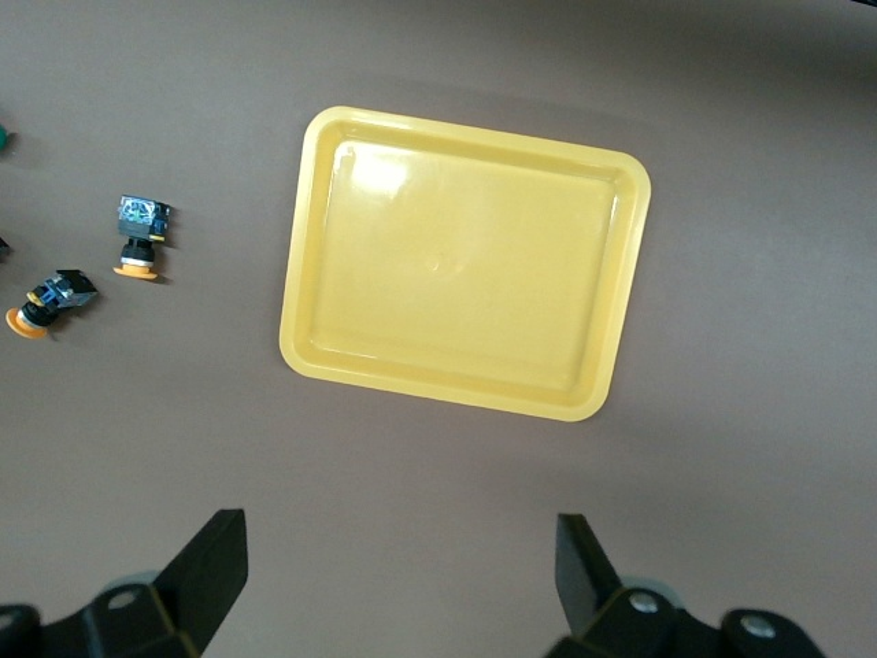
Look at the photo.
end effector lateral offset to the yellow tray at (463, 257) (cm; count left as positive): -3.7
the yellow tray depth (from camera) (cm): 54.1
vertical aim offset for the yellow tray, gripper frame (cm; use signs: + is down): -9.1
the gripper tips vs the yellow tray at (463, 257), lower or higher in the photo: lower
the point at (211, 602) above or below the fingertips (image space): below
